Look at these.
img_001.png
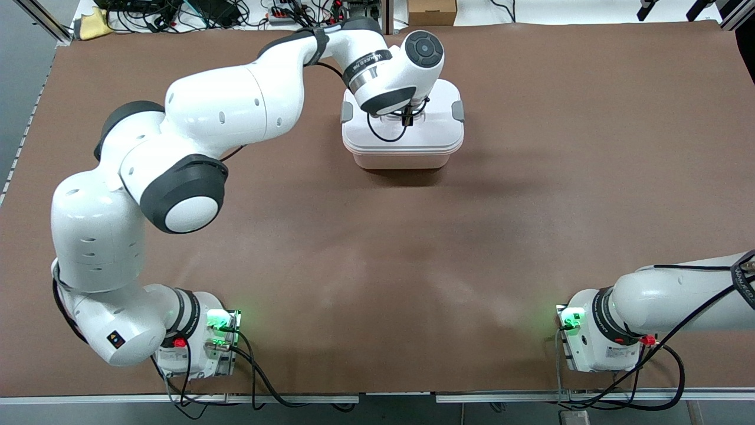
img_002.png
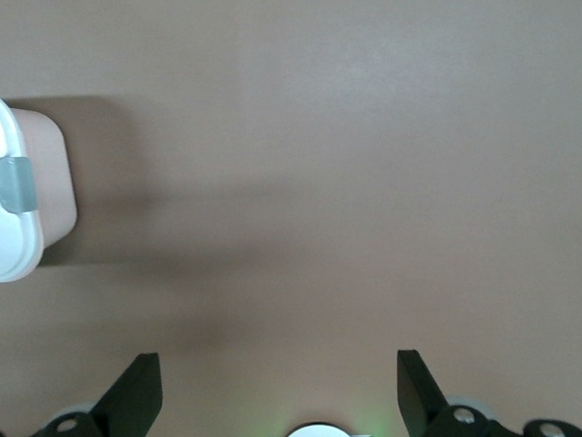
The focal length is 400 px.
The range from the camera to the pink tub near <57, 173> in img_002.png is 57.5 cm.
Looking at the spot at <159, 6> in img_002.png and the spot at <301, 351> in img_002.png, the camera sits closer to the spot at <159, 6> in img_002.png.
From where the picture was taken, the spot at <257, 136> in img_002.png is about 60.5 cm away.
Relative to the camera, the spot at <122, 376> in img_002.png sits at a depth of 14.4 cm.
